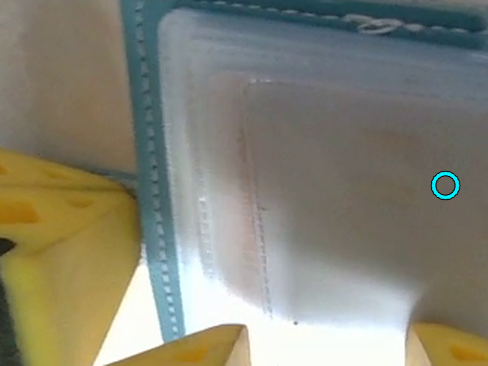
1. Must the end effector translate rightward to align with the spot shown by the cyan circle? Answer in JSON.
{"estimate": true}
